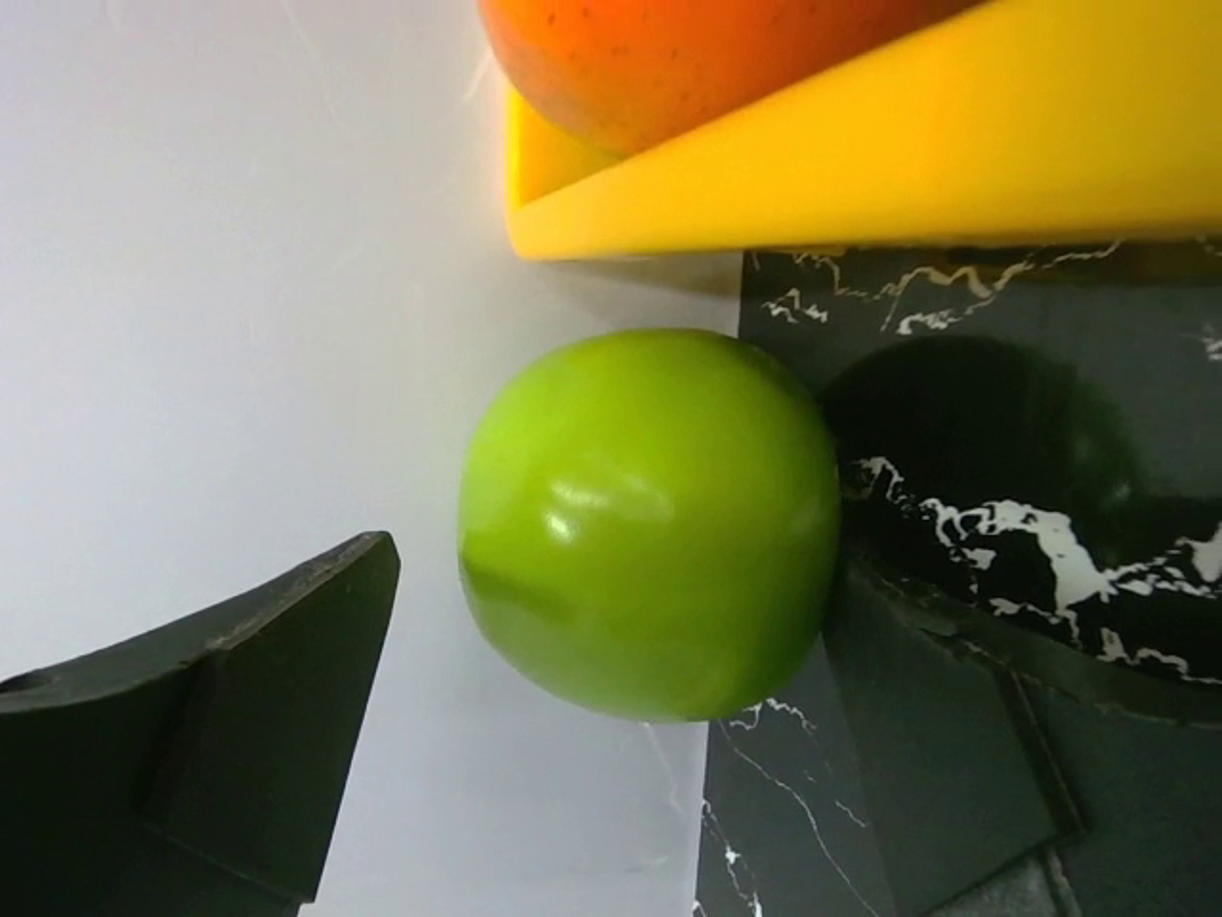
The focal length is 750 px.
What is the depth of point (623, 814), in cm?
23.0
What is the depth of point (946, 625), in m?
0.105
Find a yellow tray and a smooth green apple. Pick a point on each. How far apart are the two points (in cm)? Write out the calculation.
Yellow tray: at (858, 153), depth ≈ 4.8 cm
Smooth green apple: at (650, 520), depth ≈ 11.7 cm
Difference across the image ≈ 3.1 cm
Depth difference = 11.7 − 4.8 = 6.9 cm
Total distance = √(difference across the image² + depth difference²) = √(3.1² + 6.9²) = 7.6 cm
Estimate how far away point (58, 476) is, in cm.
16.0
